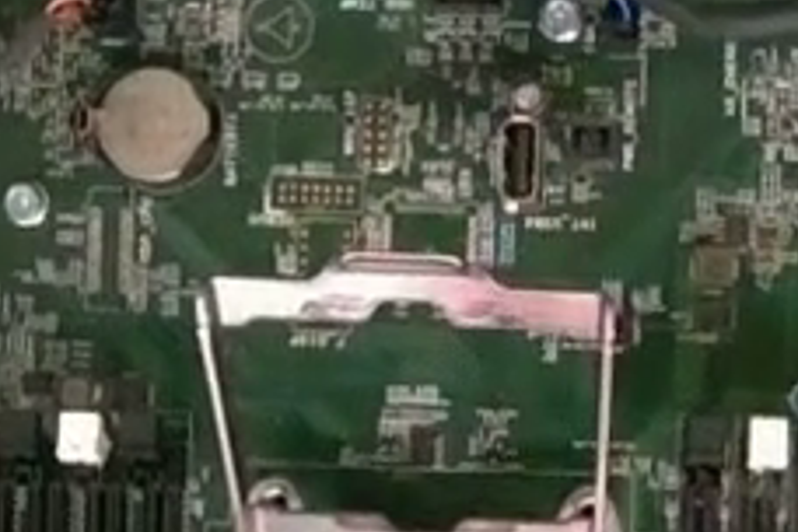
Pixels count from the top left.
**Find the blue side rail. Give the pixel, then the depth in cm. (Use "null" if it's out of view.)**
null

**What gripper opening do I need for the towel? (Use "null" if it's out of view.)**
null

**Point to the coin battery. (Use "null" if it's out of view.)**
x=148, y=120

